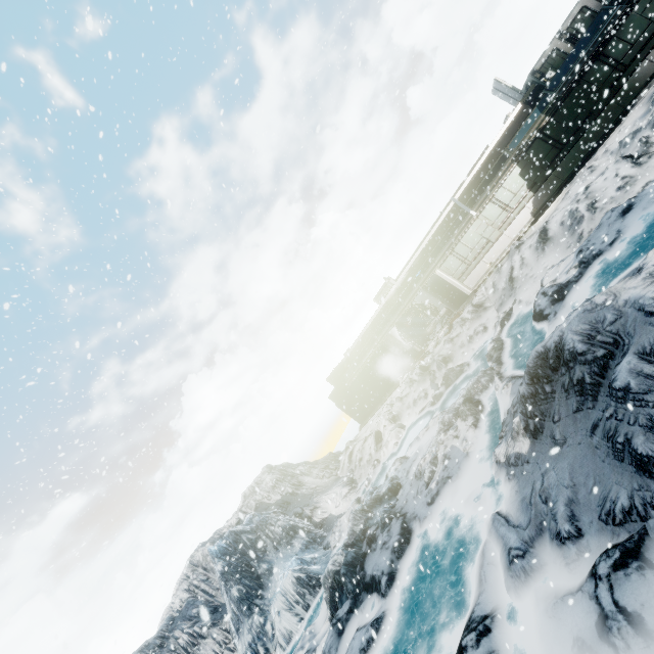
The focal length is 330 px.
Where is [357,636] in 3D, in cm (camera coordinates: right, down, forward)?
(85, 871, 922)

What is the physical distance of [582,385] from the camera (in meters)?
6.16

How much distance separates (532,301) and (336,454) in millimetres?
20385

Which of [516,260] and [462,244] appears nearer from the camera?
[516,260]

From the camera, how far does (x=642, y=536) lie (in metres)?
4.49

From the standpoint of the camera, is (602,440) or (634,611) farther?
(602,440)

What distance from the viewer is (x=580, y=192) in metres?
14.0

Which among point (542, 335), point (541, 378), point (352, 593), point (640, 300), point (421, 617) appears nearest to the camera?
point (640, 300)

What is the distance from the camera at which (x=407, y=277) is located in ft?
81.4

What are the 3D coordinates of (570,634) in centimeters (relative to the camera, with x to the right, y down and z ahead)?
(346, 436, 464)

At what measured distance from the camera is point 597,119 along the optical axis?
1612 centimetres

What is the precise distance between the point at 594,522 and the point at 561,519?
521 millimetres

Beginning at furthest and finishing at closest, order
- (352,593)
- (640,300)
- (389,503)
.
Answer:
(389,503), (352,593), (640,300)

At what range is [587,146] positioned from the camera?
16609mm

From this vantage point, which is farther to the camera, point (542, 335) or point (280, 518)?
point (280, 518)

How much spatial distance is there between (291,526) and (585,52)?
29.4 meters

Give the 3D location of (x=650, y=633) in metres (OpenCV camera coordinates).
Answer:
(3.85, 3.65, 3.90)

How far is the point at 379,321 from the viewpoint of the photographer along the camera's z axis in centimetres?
2653

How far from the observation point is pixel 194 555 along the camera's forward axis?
77.0 ft

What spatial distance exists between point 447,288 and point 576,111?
424 inches

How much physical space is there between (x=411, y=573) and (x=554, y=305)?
32.4 ft

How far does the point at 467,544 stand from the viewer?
8.15m

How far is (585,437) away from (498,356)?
7.77 metres
